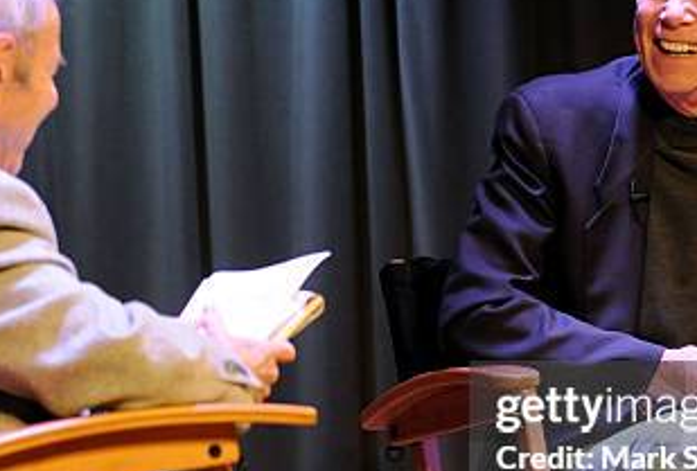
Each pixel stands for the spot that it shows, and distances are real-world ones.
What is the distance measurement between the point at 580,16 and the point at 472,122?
0.34m

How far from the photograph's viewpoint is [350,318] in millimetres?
7150

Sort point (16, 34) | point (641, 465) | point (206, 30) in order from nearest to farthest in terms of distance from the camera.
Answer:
point (16, 34) < point (641, 465) < point (206, 30)

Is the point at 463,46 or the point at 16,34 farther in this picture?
the point at 463,46

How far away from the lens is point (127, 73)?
6.98 meters

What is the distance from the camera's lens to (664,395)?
18.2 feet

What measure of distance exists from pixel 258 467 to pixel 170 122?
0.74 m

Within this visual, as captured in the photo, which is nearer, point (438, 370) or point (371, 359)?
point (438, 370)

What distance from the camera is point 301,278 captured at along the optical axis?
4.59 meters

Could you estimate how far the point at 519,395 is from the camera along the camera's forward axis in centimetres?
524

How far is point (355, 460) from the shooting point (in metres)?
7.17

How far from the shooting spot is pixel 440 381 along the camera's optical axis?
17.8ft

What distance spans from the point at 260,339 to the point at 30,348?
1.79 feet

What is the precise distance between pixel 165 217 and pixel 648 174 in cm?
132

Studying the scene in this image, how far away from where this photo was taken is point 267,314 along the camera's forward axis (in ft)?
14.9

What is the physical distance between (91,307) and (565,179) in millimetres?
2088

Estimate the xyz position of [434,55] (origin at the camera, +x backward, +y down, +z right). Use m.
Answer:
(-7.23, -0.38, 0.18)

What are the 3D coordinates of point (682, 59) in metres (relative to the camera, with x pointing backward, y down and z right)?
(-5.93, -0.31, 0.58)

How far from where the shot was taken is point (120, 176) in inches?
274

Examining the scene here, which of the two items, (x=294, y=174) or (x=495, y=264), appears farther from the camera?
(x=294, y=174)

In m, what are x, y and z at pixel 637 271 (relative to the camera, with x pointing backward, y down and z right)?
(-5.93, 0.06, 0.50)

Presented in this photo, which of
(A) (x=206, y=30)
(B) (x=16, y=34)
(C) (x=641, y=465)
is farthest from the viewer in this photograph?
(A) (x=206, y=30)

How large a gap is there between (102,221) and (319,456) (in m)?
0.68
